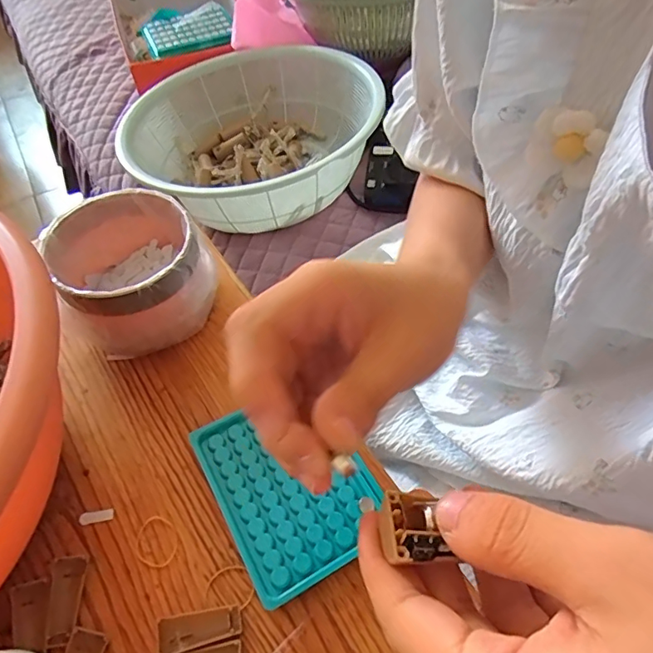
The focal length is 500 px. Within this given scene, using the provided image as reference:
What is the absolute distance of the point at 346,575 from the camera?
12.65 inches

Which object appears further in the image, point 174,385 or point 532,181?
point 174,385

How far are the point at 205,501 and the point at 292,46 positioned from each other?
642mm

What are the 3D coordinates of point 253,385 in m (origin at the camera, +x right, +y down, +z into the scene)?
(-0.022, 0.017, 0.148)

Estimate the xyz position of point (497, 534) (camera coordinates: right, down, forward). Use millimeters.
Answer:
(43, 53, 126)

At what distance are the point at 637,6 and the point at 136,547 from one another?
396 mm

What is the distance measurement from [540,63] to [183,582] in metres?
0.35

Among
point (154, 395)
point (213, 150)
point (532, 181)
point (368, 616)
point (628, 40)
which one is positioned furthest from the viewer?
point (213, 150)

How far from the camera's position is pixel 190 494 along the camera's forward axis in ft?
1.17

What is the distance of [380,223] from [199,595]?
44.8 cm

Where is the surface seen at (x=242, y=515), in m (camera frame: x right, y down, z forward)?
(-0.057, 0.127, 0.336)

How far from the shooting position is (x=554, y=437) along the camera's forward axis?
0.29 metres

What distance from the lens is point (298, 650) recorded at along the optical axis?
298 mm

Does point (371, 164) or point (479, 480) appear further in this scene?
point (371, 164)

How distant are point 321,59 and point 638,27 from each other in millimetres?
574

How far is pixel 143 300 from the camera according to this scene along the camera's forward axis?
36.6cm

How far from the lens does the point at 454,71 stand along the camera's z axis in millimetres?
254

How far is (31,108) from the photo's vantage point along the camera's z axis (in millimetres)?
1658

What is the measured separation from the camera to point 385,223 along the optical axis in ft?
2.02

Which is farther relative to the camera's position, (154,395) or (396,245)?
(396,245)

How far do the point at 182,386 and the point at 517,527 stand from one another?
0.33m

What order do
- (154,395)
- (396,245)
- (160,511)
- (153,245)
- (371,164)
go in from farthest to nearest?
1. (371,164)
2. (396,245)
3. (153,245)
4. (154,395)
5. (160,511)

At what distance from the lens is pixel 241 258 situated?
62.3 centimetres
